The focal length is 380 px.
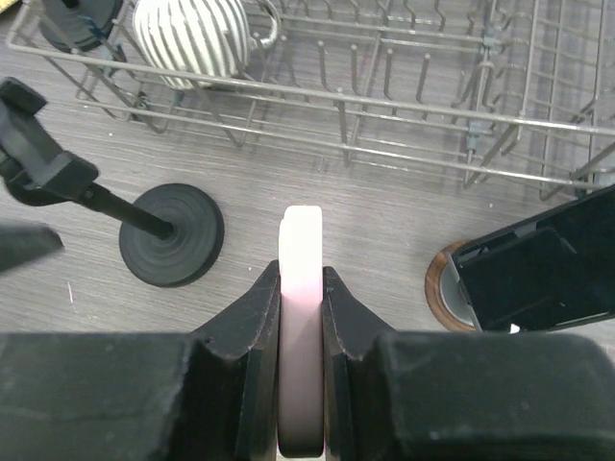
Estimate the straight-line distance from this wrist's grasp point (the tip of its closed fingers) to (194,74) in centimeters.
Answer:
17.9

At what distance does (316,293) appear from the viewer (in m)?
0.105

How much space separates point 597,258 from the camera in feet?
0.757

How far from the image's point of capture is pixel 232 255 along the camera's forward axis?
1.277 ft

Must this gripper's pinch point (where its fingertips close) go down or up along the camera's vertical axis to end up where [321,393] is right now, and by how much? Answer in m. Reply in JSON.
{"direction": "down", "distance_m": 0.025}

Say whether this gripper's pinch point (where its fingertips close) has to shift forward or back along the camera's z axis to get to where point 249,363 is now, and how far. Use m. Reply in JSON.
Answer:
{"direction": "back", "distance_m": 0.090}

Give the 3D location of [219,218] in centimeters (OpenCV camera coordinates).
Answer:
(-9.3, -1.2, 39.1)

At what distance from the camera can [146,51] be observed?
0.325 meters

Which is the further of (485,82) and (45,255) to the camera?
(485,82)

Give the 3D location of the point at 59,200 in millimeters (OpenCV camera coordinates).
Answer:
(-148, -18, 220)

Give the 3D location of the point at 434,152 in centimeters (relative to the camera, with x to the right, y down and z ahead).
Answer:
(13.0, -8.0, 38.7)

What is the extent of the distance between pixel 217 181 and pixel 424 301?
0.812ft

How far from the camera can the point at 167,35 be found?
0.305 meters

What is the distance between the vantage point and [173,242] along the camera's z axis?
1.252 ft

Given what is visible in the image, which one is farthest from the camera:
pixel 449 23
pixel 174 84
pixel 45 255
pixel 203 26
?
pixel 449 23

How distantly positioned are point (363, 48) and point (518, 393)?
0.457 metres

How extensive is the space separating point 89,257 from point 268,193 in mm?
209

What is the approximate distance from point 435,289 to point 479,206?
0.096 meters

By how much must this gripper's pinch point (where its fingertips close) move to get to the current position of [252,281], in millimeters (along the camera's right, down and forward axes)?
(-54, 34, 231)

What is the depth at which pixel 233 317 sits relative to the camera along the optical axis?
9.0 centimetres

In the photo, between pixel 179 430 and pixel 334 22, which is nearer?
pixel 179 430

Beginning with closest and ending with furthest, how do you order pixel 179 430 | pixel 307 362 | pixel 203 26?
pixel 179 430, pixel 307 362, pixel 203 26

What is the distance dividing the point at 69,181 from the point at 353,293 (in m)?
0.254

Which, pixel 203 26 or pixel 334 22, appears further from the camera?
pixel 334 22

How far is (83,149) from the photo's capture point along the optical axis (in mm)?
443

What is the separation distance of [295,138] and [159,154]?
16.6 centimetres

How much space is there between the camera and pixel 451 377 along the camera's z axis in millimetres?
31
